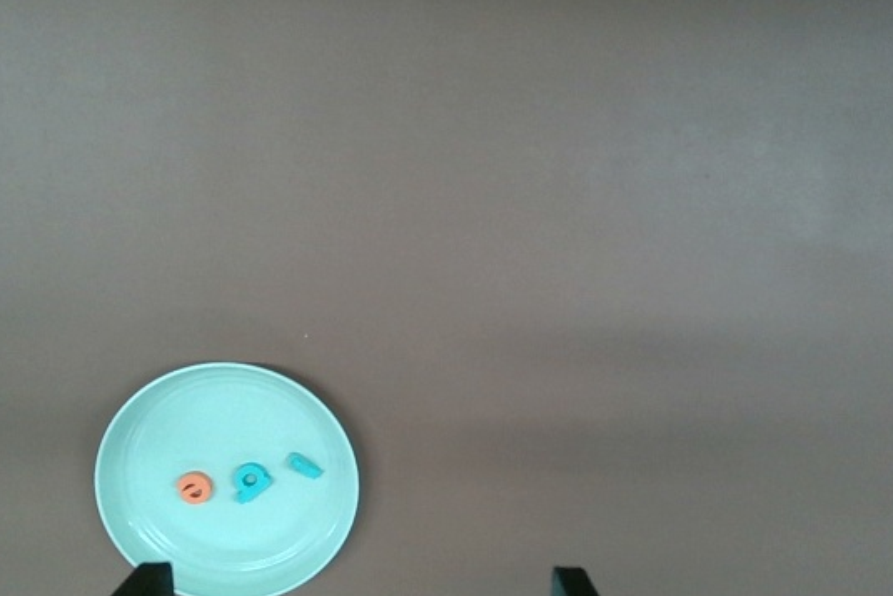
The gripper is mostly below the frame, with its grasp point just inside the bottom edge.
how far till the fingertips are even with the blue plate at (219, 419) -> 33.9 cm along the approach axis.
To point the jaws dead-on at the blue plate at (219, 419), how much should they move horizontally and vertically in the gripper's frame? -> Move the gripper 13.6 cm left and 3.7 cm down.
